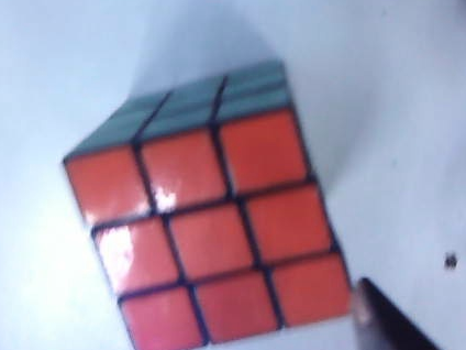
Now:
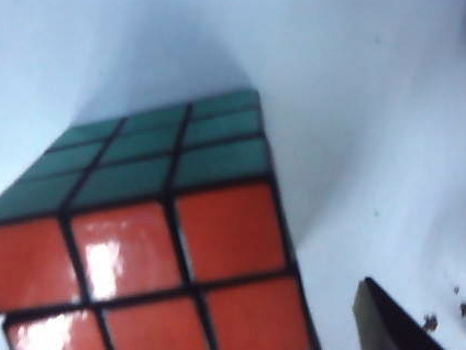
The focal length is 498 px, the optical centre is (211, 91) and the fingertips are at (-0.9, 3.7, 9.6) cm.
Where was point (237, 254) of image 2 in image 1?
[269, 169]
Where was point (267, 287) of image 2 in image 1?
[294, 194]
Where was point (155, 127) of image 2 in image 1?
[198, 91]
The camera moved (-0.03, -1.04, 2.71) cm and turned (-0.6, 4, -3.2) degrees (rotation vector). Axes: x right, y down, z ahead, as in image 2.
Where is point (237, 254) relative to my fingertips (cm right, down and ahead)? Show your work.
In image 1: (269, 169)
Lens distortion: small
Without the rotation = (269, 169) rotated by (0.6, -4, 3.2) degrees = (230, 165)
Disparity in y = 165 − 254 = -89 px
Pixels from centre = 165 − 91 = 74 px
Depth = (focal length × move down − pixels from centre × move ahead) / disparity = (498 × (-1.04) − 74 × 2.71) / (-89) = (-517.92 − 200.54) / (-89) = -718.46 / (-89) = 8.1 cm
Right of the camera = (x − centre x) × depth / focal length = (237 − 211) × 8.1 / 498 = 0.4 cm
Down from the camera = (y − centre y) × depth / focal length = (254 − 91) × 8.1 / 498 = 2.7 cm
From the fingertips = (right, down, depth) − fingertips = (0.4, 2.7, 8.1) − (-0.9, 3.7, 9.6) = (1.3, -1.0, -1.5) cm
Is that point where the fingertips would close? maybe
